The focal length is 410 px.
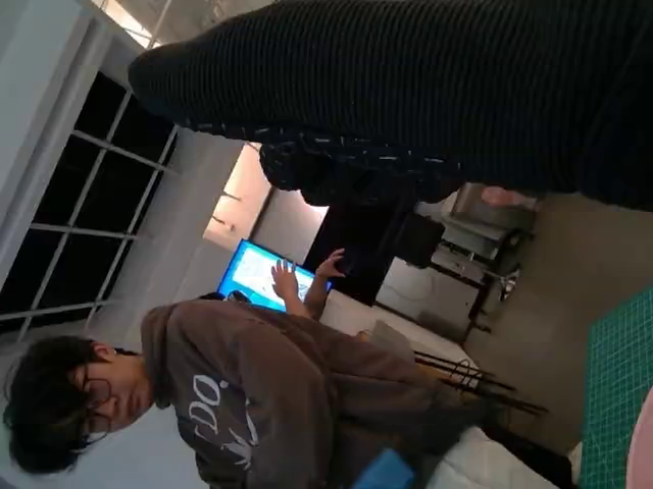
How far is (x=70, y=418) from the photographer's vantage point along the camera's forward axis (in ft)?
2.150

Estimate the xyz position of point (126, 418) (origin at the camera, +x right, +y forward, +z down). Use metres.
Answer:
(-0.354, 0.724, 0.311)

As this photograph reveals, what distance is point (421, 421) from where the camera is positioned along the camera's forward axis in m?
0.686

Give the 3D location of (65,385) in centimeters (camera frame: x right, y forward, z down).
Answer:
(-42.5, 66.8, 23.4)

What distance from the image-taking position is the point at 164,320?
0.780 meters

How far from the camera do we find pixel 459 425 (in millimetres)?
671

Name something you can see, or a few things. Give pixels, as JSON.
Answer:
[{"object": "brown hoodie", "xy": [266, 397]}]

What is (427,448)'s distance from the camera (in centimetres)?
66.0

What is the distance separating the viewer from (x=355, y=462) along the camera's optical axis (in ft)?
2.210

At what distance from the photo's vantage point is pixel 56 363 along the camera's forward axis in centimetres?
67.8

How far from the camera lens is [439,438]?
66.3 centimetres
